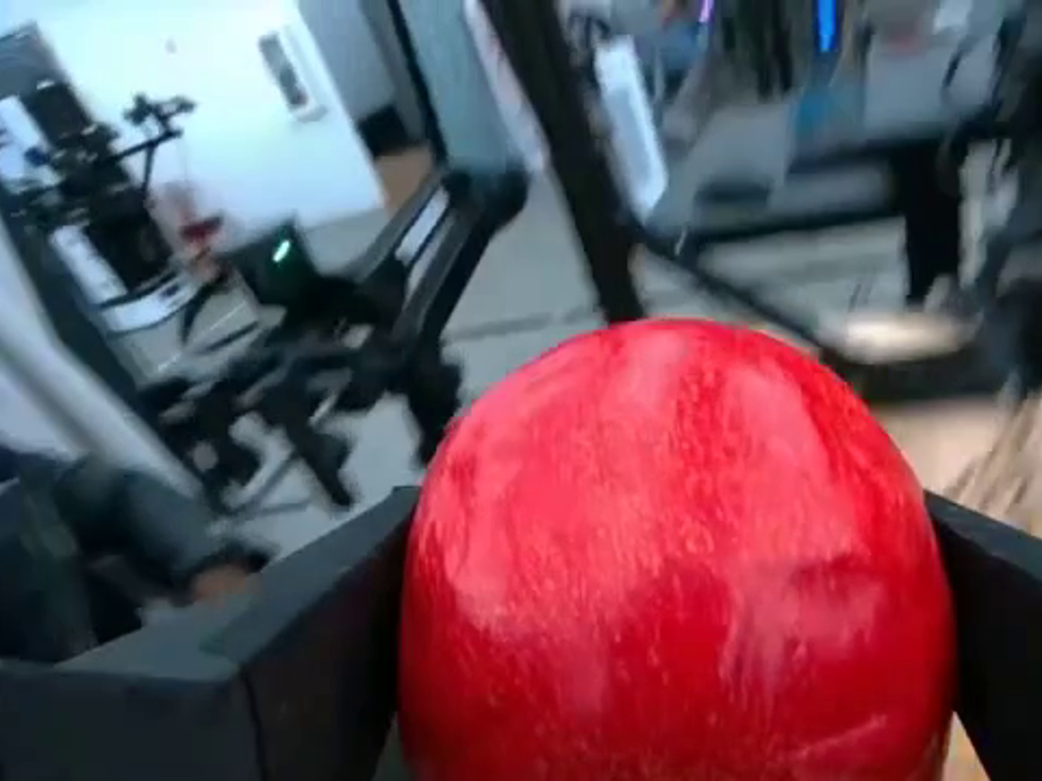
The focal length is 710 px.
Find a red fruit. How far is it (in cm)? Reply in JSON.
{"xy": [680, 608], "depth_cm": 7.2}
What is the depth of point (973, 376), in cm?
61.1
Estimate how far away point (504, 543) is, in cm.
7.7
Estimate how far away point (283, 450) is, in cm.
55.0
